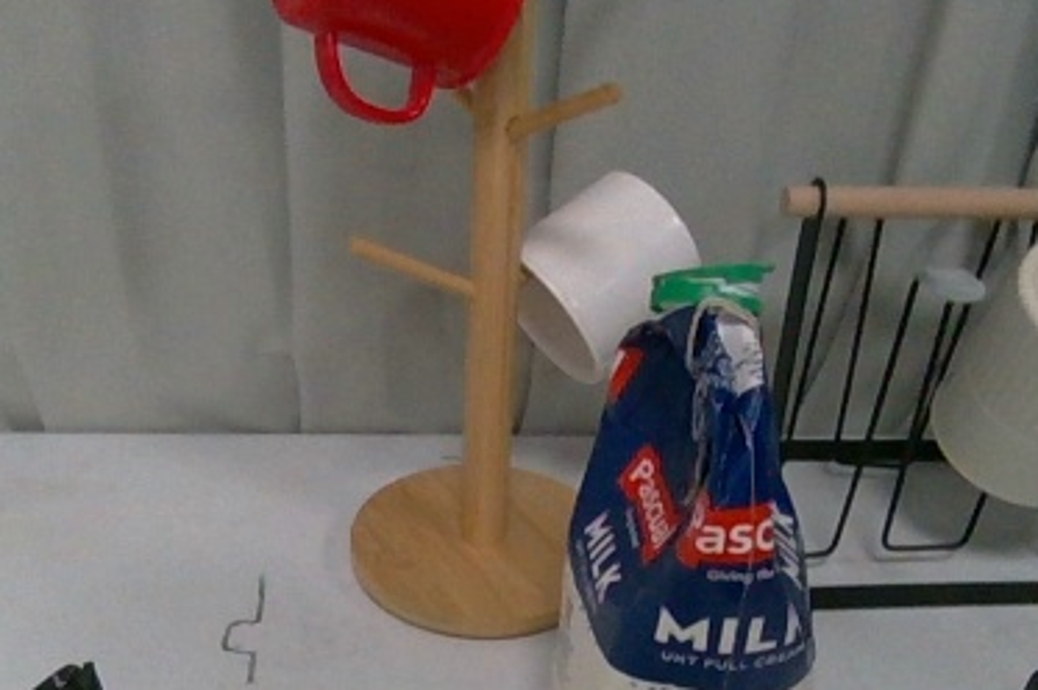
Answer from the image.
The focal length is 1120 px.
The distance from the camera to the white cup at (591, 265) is 46.2 cm.
